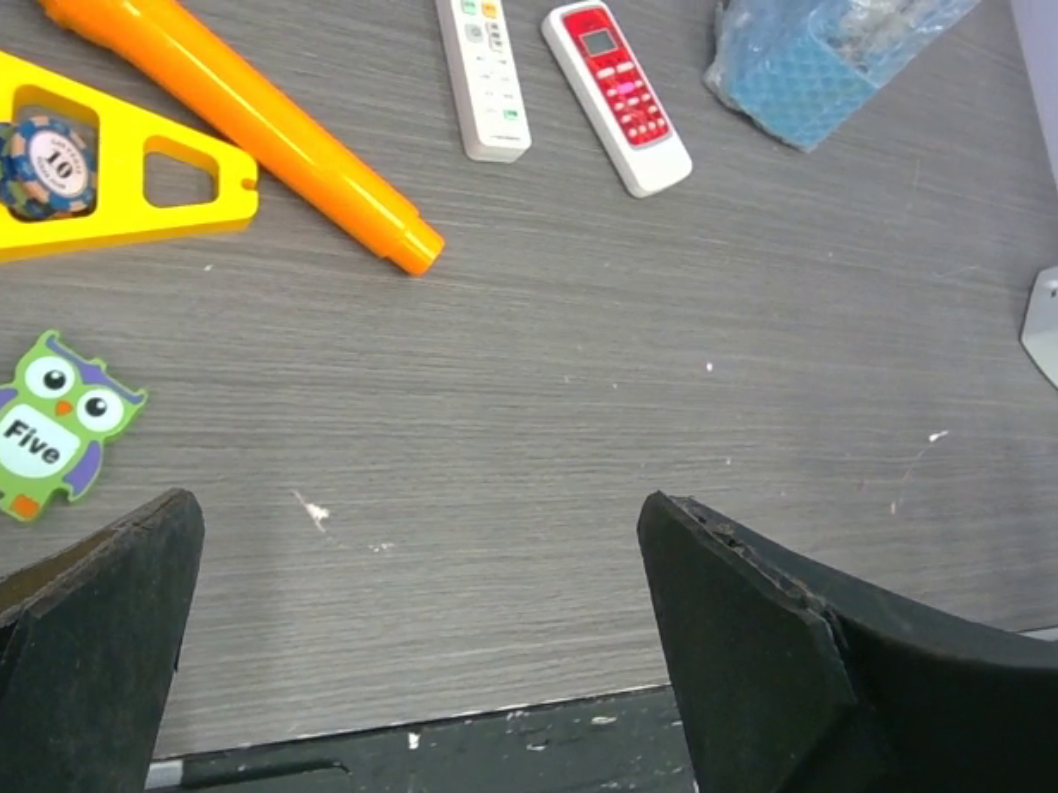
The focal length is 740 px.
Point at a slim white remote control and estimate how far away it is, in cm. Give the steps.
Position in the image: (482, 73)
Endpoints: (451, 86), (517, 73)
Apparent size = sqrt((517 - 451)**2 + (86 - 73)**2) = 67 px
True size ~ 4.0 cm
Distance from the camera = focal length * true size / apparent size = 740 * 4.0 / 67 = 44.2 cm
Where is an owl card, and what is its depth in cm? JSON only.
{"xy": [42, 425], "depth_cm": 29.1}
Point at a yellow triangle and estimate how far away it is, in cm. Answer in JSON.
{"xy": [104, 181], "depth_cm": 32.5}
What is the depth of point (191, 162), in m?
0.357
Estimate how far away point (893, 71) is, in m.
0.505
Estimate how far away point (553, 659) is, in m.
0.387
